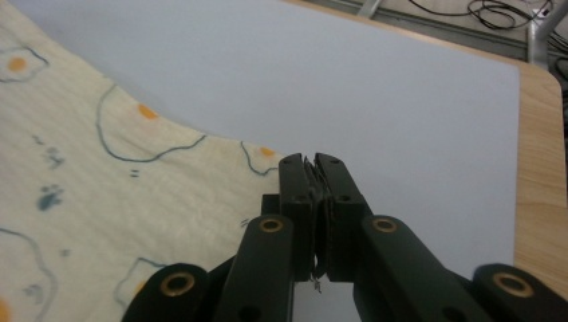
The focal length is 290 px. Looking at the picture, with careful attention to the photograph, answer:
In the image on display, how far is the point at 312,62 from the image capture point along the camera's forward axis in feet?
0.75

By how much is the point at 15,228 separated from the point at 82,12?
207 millimetres

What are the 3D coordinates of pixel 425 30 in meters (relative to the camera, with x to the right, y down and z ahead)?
(0.652, -0.602, 1.321)

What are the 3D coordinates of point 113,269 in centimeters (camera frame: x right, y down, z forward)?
(-8.4, 5.3, 14.2)

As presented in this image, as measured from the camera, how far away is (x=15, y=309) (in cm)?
13.2

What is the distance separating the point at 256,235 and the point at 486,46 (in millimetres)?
1582

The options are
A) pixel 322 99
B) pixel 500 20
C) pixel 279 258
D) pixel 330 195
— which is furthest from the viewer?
pixel 500 20

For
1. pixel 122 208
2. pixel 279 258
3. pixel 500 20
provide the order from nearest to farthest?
pixel 279 258, pixel 122 208, pixel 500 20

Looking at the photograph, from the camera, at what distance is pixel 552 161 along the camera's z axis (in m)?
0.20

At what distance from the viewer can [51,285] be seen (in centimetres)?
13.8

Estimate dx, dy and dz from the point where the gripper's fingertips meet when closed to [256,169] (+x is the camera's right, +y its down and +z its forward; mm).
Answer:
(-24, -4, 51)

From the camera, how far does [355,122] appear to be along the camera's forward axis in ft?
0.64

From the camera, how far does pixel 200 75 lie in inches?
8.63

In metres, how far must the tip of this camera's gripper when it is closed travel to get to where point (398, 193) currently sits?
0.08

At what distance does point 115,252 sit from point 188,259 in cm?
4.6

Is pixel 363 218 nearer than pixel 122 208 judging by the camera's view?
Yes

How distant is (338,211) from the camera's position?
0.08 metres

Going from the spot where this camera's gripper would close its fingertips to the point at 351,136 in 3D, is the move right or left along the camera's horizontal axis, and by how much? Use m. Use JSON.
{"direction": "right", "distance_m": 0.036}

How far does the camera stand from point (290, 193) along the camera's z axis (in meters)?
0.08

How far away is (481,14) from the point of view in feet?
4.58

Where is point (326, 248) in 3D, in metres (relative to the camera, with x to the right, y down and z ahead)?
(0.012, 0.025, 0.082)

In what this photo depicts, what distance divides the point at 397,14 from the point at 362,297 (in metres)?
1.60

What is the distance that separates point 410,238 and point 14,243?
0.19 metres

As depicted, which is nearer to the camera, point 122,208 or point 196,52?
point 122,208

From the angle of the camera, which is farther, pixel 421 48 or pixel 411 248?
pixel 421 48

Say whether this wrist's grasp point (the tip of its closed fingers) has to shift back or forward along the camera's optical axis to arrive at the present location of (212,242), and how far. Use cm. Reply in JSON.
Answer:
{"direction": "forward", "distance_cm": 2.3}

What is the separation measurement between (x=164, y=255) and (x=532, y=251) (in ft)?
0.66
